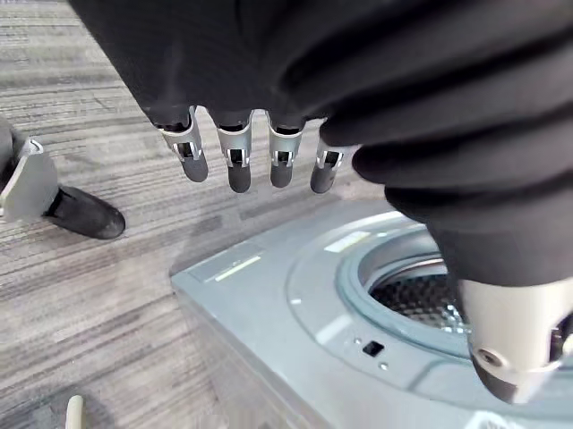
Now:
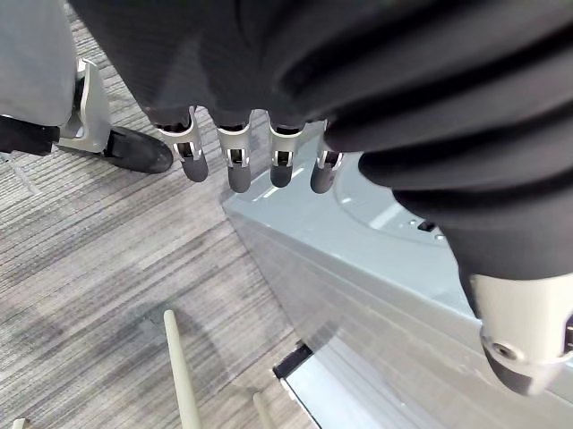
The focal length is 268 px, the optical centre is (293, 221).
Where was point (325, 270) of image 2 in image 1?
[265, 382]
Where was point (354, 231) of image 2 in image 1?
[299, 341]
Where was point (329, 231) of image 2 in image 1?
[273, 337]
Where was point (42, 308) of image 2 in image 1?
out of view
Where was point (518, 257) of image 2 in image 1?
on the gripper
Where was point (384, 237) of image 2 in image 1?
[329, 356]
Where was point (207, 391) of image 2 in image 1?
out of view
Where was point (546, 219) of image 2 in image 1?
on the gripper
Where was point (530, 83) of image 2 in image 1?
on the gripper
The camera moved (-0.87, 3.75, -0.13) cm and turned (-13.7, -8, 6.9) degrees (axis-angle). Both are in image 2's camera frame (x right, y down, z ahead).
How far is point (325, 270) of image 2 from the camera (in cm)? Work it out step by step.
Match in image 1: (265, 382)
Lens distortion: small
With the camera's turn undone = (265, 382) rotated by (13.7, 8, -6.9) degrees = (317, 304)
Parallax in y = 304 - 270 = 34 px
Pixels from centre = 304 - 221 = 83 px
Depth = (focal length * move down - pixels from centre * move ahead) / parallax = (268 * 3.75 - 83 * (-0.13)) / 34 = (1005 - (-10.79)) / 34 = 1015.79 / 34 = 29.9 cm
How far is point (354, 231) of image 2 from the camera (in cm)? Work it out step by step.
Match in image 1: (299, 341)
Lens distortion: small
With the camera's turn undone = (299, 341) rotated by (13.7, 8, -6.9) degrees = (345, 268)
Parallax in y = 268 - 231 = 37 px
Pixels from centre = 268 - 221 = 47 px
Depth = (focal length * move down - pixels from centre * move ahead) / parallax = (268 * 3.75 - 47 * (-0.13)) / 37 = (1005 - (-6.11)) / 37 = 1011.11 / 37 = 27.3 cm
